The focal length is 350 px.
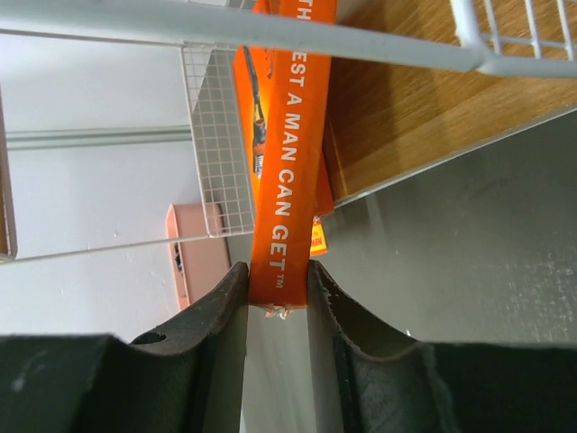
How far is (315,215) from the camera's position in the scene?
0.24 m

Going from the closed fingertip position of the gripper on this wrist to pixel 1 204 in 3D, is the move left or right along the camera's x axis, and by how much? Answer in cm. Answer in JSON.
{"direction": "left", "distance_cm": 21.1}

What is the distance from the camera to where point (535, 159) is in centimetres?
13.6

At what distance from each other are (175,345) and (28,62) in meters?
0.62

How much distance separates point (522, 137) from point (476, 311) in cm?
8.3

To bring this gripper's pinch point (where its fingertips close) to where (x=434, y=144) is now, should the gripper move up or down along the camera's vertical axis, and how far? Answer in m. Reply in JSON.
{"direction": "up", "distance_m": 0.055}

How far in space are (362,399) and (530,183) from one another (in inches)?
4.99

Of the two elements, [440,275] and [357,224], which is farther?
[357,224]

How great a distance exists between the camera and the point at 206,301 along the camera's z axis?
0.10 metres

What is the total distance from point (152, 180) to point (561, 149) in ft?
2.65

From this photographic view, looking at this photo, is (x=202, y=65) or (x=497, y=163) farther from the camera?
(x=202, y=65)

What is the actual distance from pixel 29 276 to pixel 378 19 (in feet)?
2.61

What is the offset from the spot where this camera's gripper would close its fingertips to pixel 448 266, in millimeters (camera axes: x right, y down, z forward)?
(87, 4, 34)

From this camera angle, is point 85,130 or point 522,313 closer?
point 522,313

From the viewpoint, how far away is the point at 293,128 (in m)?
0.14

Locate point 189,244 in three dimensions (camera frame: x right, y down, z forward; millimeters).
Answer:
(-167, 43, 599)

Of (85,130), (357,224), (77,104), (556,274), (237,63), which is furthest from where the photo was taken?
(85,130)

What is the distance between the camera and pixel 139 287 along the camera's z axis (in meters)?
0.78

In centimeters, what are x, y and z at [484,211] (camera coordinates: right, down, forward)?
(8.9, -0.4, 15.9)

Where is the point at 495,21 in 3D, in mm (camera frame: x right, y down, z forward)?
(77, -74, 130)

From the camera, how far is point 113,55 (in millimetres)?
525

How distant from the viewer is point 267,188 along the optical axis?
0.458 ft

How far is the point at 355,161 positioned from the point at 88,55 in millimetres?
490

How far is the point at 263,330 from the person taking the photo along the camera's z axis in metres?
0.51

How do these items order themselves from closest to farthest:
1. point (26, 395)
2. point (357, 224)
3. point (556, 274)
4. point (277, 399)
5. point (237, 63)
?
point (26, 395), point (556, 274), point (357, 224), point (237, 63), point (277, 399)

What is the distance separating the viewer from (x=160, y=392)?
46 mm

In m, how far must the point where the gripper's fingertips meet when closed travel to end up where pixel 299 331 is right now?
0.26
